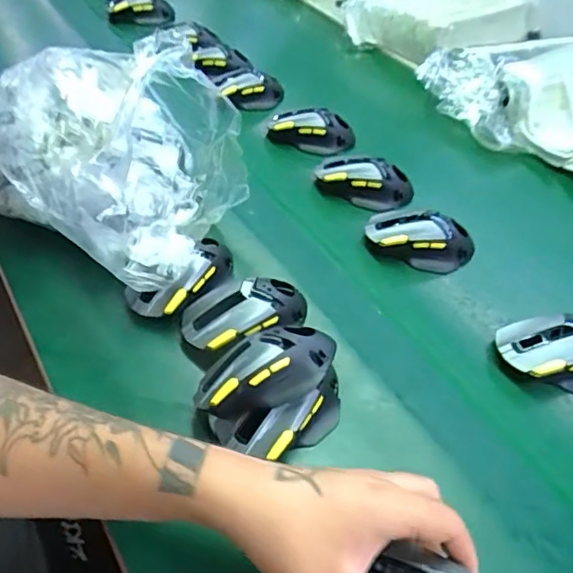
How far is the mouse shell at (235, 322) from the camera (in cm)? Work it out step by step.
Edges: (183, 350), (304, 296)
True size ≈ 12.3 cm
Size in the image = √((304 - 183)² + (350 - 296)²) = 133 px
Focal length ≈ 540 px
Depth = focal length × true size / size in the image = 540 × 12.3 / 133 = 49.9 cm
